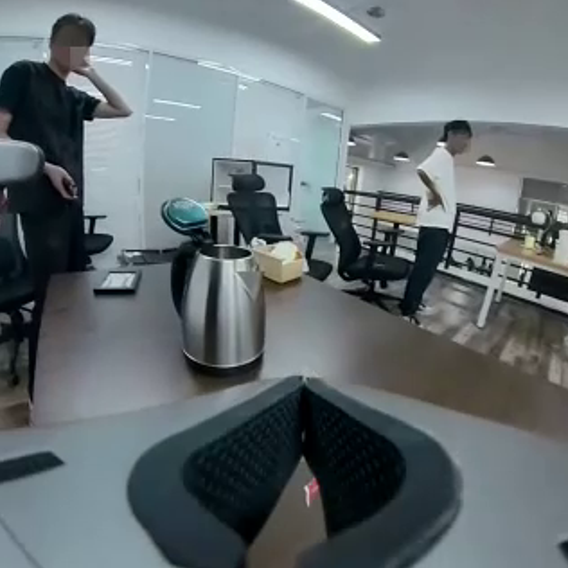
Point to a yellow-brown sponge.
I can't tell, because I don't see any yellow-brown sponge.
